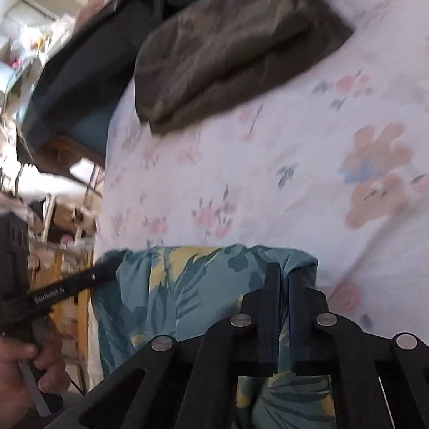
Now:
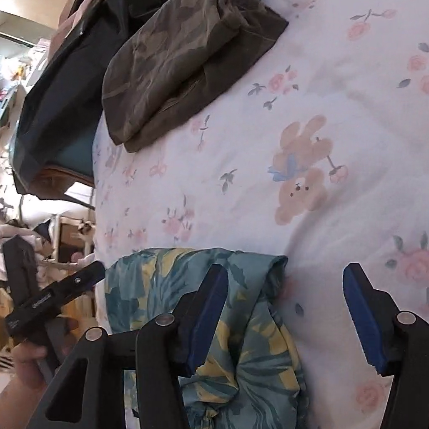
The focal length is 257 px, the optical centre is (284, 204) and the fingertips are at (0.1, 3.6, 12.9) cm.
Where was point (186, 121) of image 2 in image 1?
[229, 108]
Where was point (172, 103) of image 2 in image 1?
[218, 87]
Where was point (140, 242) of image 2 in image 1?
[157, 232]
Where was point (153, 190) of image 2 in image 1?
[181, 178]
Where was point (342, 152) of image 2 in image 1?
[424, 162]
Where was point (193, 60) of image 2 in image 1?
[254, 45]
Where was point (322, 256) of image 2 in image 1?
[399, 264]
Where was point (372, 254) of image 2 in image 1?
out of view
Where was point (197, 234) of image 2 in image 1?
[238, 231]
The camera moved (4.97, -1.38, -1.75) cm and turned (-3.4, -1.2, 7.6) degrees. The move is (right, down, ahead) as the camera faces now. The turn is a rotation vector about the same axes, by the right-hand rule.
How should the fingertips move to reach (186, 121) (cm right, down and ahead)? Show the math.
Match in image 1: (229, 108)
Lens distortion: too large to triangulate
Depth: about 28.3 cm
Right of the camera: about -11.9 cm
Down from the camera: about -10.1 cm
Offset = (right, down, depth) - fingertips = (-11.9, -10.1, 28.3) - (0.1, 3.6, 12.9) = (-12.0, -13.7, 15.4) cm
Between the fingers? no
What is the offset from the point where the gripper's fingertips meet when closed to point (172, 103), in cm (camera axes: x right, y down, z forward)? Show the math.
Match in image 1: (218, 87)
Lens distortion: too large to triangulate
Depth: about 27.3 cm
Right of the camera: about -13.6 cm
Down from the camera: about -12.2 cm
Offset = (right, down, depth) - fingertips = (-13.6, -12.2, 27.3) - (0.1, 3.6, 12.9) = (-13.7, -15.8, 14.4) cm
Between the fingers? no
